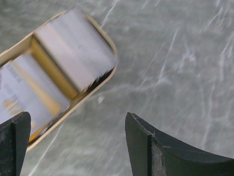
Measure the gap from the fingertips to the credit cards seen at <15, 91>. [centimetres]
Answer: 12.8 cm.
